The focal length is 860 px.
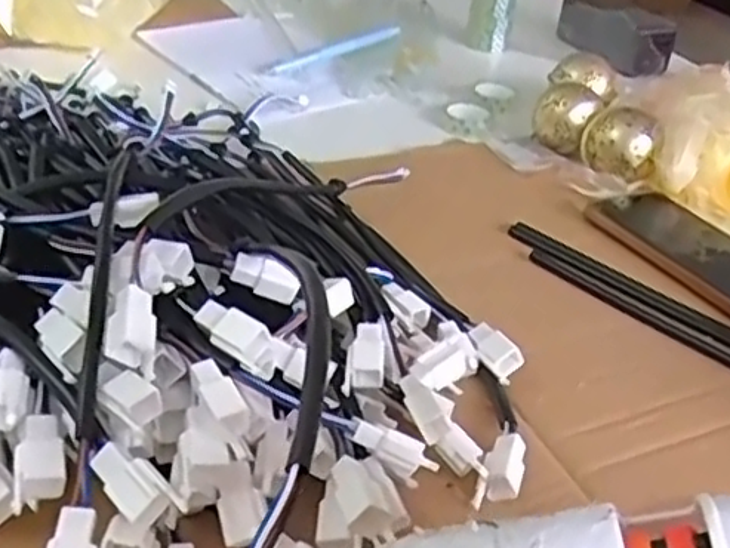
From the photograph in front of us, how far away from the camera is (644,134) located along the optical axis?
2.059 feet

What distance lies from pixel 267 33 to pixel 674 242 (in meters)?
0.461

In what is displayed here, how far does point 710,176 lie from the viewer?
61.3 centimetres

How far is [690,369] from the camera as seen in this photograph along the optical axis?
46.4cm

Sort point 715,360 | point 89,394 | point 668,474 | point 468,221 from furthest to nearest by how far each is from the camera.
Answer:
point 468,221, point 715,360, point 668,474, point 89,394

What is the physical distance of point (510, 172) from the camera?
0.632 metres

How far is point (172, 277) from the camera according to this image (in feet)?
1.222

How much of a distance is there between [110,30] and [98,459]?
0.555m

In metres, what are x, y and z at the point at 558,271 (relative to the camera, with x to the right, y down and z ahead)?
(0.120, -0.001, 0.530)

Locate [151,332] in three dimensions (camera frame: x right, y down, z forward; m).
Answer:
(-0.081, 0.022, 0.334)

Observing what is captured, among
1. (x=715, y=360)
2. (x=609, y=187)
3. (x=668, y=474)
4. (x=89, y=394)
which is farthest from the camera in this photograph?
(x=609, y=187)

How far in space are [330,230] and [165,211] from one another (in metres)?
0.127

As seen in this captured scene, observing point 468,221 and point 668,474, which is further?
point 468,221

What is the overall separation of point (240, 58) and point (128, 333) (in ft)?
1.735

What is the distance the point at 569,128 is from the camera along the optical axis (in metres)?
0.678

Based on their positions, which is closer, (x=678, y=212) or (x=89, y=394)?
(x=89, y=394)

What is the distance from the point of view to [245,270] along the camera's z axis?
396 mm

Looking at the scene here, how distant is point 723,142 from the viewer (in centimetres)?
61.0

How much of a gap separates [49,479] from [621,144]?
471mm

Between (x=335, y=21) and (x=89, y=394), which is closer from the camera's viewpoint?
(x=89, y=394)

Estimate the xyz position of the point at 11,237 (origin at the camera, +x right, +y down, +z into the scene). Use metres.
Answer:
(-0.164, -0.017, 0.409)

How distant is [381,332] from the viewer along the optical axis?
0.395 meters

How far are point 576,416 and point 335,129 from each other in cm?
40.5
